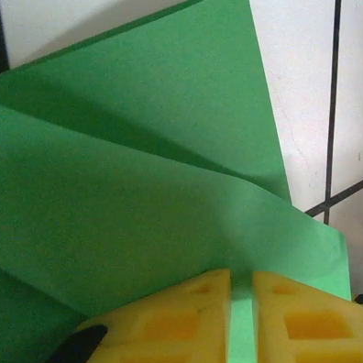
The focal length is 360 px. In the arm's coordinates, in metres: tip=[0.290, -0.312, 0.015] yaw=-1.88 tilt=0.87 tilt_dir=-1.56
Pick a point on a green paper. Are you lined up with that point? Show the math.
Green paper: at (125, 164)
Going straight down, the gripper lands at: (239, 288)
Error right in the picture: about -0.029 m
Error up in the picture: about 0.038 m
Picture right, in the arm's axes = (cos(yaw), sin(yaw)) = (cos(-1.88), sin(-1.88)) = (-0.304, -0.953)
Picture up, in the arm's axes = (-sin(yaw), cos(yaw)) = (0.953, -0.304)
Move = error right * picture right + error up * picture up = -0.029 * (-0.304, -0.953) + 0.038 * (0.953, -0.304) = (0.045, 0.016) m
Target = tip + move = (0.290, -0.312) + (0.045, 0.016) = (0.335, -0.296) m
Length of the move = sqrt(0.045^2 + 0.016^2) = 0.048 m
Lined up (within 0.02 m)? 0.048 >= 0.02, so no
